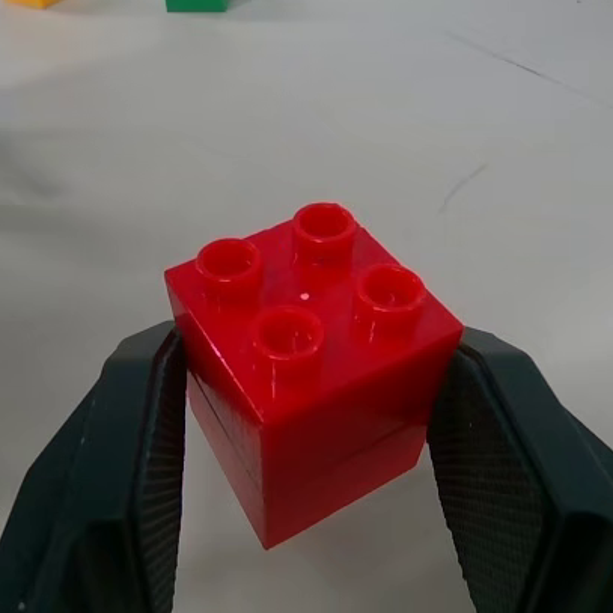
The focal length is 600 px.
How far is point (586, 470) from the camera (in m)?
0.062
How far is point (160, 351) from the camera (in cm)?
8.6
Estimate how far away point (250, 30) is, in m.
0.275
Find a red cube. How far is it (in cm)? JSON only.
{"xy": [320, 345], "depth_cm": 7.3}
